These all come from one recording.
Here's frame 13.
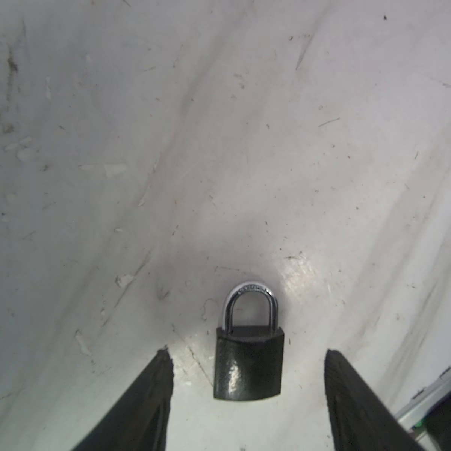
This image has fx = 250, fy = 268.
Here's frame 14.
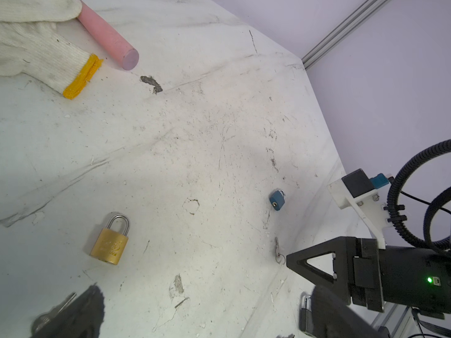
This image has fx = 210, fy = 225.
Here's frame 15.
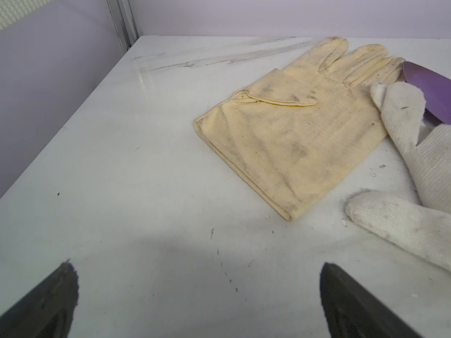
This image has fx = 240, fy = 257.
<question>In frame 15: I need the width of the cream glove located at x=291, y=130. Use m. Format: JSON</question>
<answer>{"result_m": 0.137}</answer>
